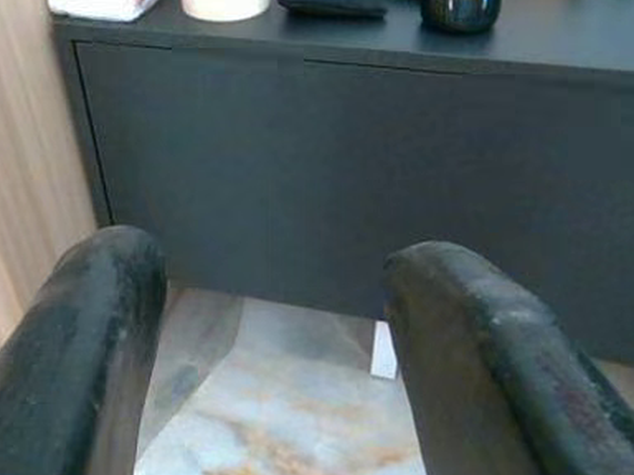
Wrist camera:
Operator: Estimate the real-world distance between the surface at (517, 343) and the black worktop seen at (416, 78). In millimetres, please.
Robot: around 575 mm
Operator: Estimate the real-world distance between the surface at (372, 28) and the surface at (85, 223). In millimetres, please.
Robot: around 404 mm
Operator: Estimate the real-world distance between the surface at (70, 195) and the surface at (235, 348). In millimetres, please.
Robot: around 432 mm
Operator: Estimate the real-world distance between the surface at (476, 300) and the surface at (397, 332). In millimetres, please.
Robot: around 27 mm
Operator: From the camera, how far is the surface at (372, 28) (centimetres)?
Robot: around 64.7 cm
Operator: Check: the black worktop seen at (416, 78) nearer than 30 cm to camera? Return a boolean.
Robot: false
